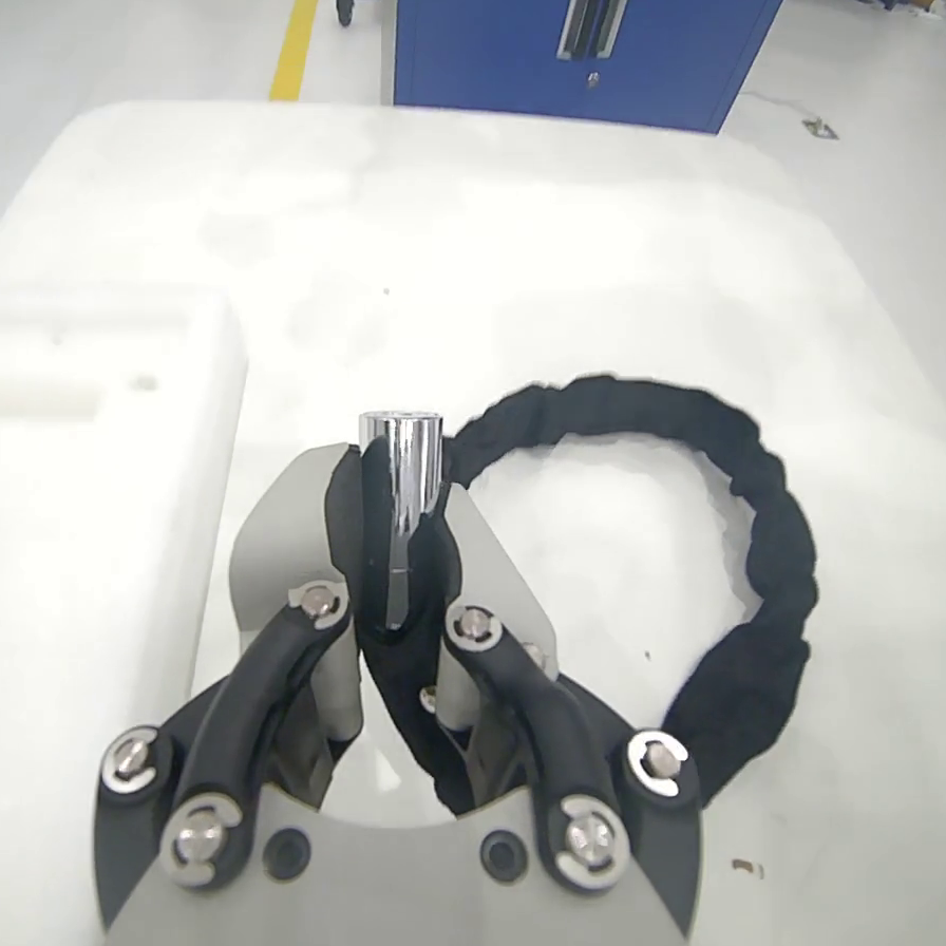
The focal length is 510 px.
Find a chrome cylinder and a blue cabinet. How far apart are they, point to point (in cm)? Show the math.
Chrome cylinder: pixel (402, 475), depth ≈ 11.0 cm
Blue cabinet: pixel (579, 18), depth ≈ 75.9 cm
Difference across the image ≈ 81.4 cm
Depth difference = 75.9 - 11.0 = 64.9 cm
Distance = √(difference across the image² + depth difference²) = √(81.4² + 64.9²) = 104.1 cm
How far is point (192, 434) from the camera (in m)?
0.206
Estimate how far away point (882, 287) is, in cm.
133.5
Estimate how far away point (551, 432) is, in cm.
24.6
